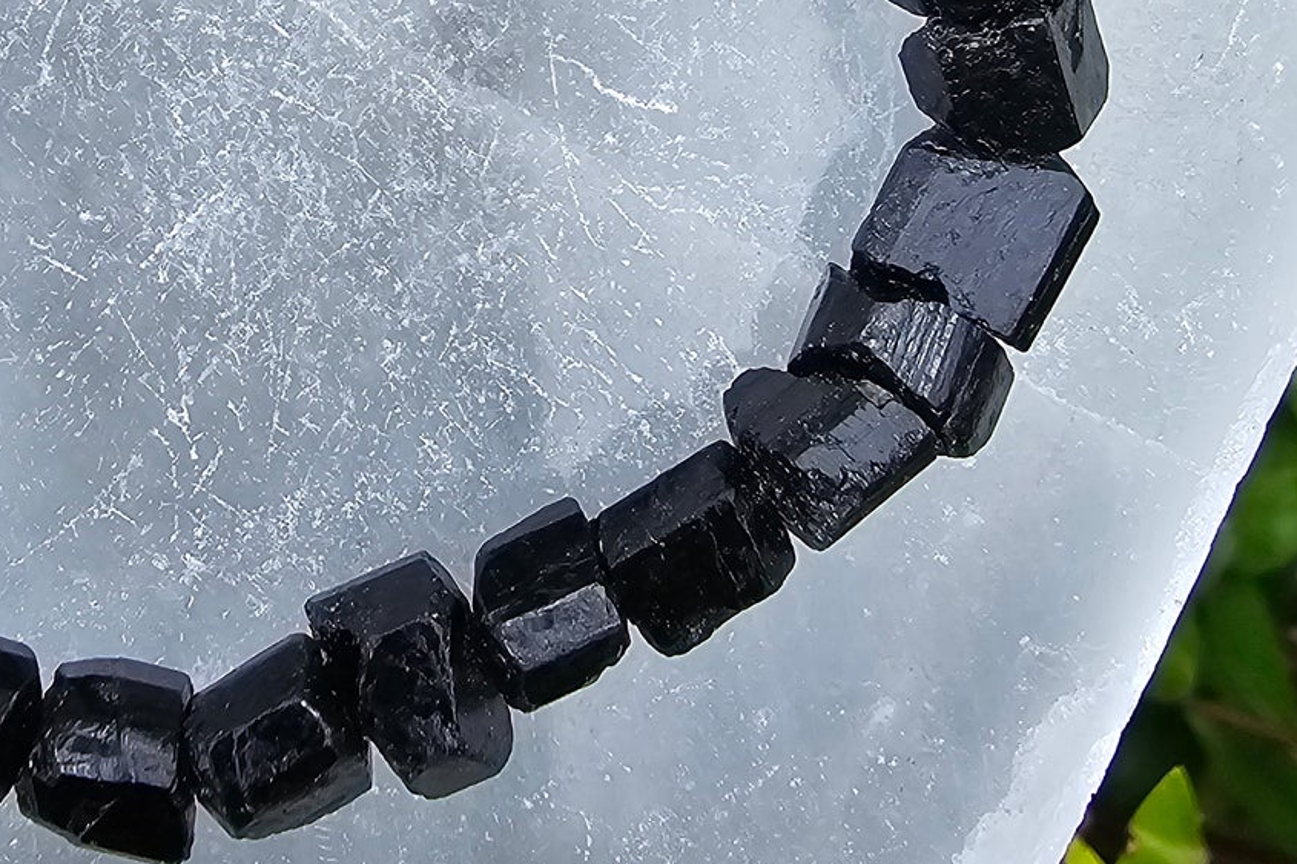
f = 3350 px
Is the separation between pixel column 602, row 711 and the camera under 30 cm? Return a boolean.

true

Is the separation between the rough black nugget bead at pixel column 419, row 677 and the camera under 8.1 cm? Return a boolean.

false

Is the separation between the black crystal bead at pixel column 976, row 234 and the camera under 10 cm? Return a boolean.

false

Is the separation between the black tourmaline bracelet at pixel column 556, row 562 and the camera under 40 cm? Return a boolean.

true

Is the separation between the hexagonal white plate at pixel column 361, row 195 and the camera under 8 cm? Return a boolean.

false

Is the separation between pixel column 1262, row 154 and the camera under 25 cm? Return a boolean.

true

